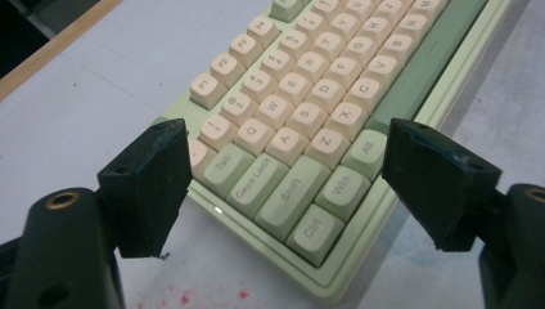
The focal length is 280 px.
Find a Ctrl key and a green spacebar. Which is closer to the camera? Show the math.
Ctrl key: at (319, 228), depth ≈ 11.9 cm
Green spacebar: at (404, 99), depth ≈ 14.2 cm
Comparison: 11.9 < 14.2
Closer: Ctrl key
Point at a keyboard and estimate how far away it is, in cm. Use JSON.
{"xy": [336, 66], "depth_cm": 16.1}
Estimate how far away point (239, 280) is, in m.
0.145
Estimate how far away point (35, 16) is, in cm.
120.9
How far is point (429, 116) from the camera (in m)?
0.142
